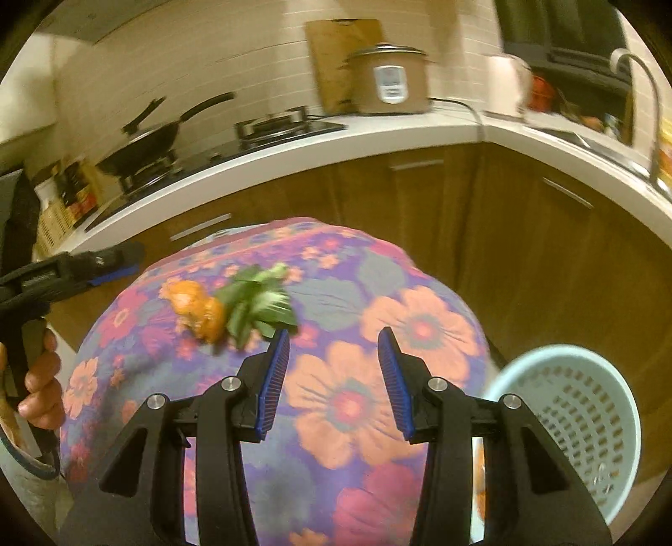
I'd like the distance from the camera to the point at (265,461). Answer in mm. 156 millimeters
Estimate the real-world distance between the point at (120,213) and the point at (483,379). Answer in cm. 68.5 centimeters
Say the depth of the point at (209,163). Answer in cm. 48.8 centimeters
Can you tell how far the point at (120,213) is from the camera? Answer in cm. 41.3 centimeters
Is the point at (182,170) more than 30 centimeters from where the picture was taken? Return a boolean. True
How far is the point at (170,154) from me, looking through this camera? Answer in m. 0.614 meters
